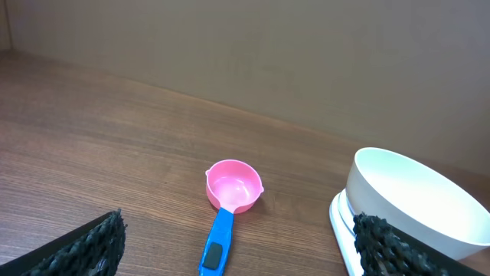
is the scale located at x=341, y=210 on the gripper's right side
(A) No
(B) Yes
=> B
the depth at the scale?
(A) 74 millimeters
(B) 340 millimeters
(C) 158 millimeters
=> B
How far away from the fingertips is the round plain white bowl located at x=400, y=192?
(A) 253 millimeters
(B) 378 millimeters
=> B
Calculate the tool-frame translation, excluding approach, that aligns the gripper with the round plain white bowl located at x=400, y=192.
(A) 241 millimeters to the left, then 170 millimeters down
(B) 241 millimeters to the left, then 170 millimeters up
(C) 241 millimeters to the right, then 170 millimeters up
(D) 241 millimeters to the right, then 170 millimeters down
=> D
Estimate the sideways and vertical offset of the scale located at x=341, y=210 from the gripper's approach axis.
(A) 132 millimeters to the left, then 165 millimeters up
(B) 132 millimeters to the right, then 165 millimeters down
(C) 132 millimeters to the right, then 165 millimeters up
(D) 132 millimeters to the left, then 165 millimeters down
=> B
